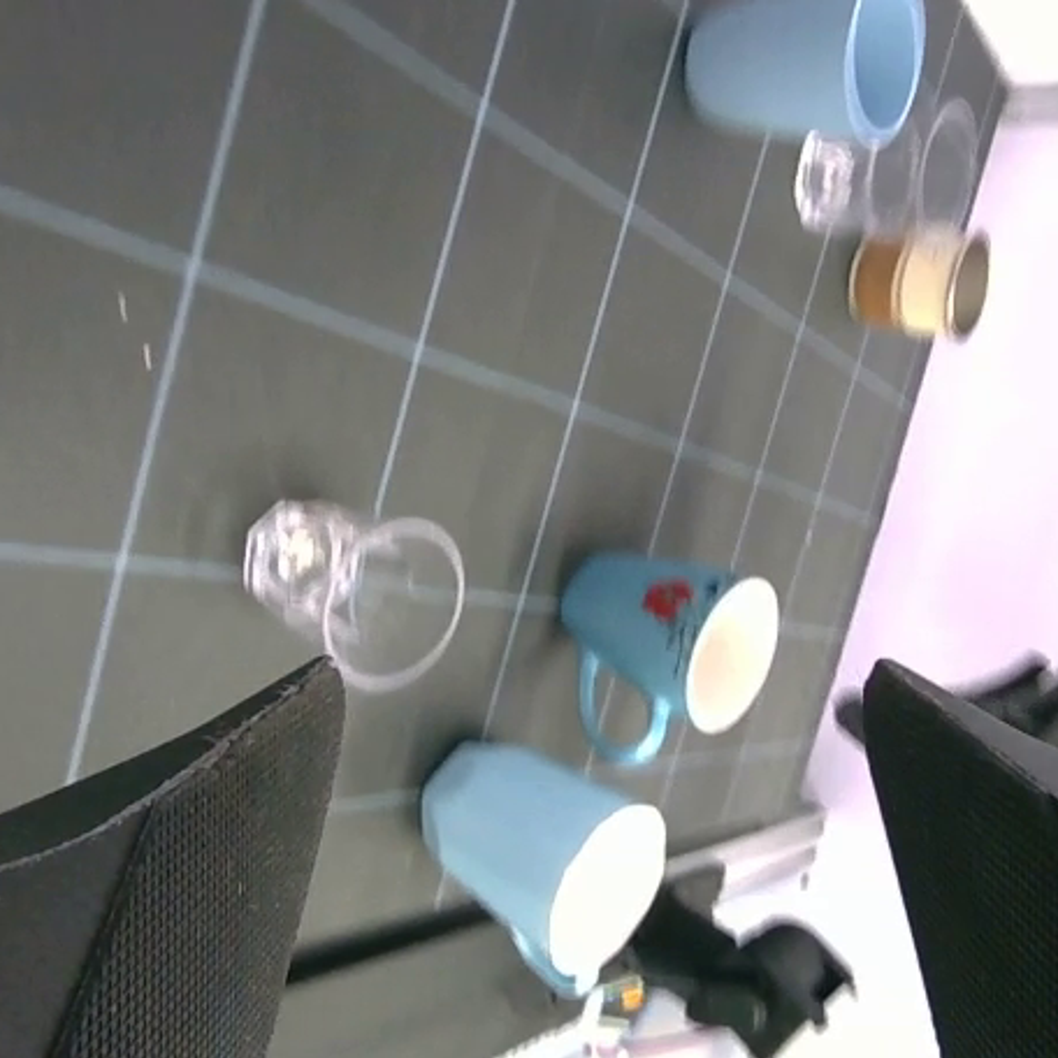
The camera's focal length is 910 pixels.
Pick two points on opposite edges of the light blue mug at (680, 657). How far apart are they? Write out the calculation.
Physical span ≈ 10.8 cm
Endpoints: (581, 657), (771, 657)
Span in the image = 771 - 581 = 190 px
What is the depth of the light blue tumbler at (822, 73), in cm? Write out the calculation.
Physical span ≈ 12.1 cm
Endpoints: (685, 73), (919, 73)
Span in the image = 919 - 685 = 234 px
Distance from the camera = focal length · physical span / span in the image = 910 · 12.1 / 234 = 47.1 cm
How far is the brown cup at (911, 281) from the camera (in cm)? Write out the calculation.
Physical span ≈ 10.2 cm
Endpoints: (850, 281), (987, 281)
Span in the image = 987 - 850 = 137 px
Distance from the camera = focal length · physical span / span in the image = 910 · 10.2 / 137 = 67.8 cm
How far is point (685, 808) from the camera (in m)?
0.70
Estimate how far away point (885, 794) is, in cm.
13.5
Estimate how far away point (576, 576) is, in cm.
52.2
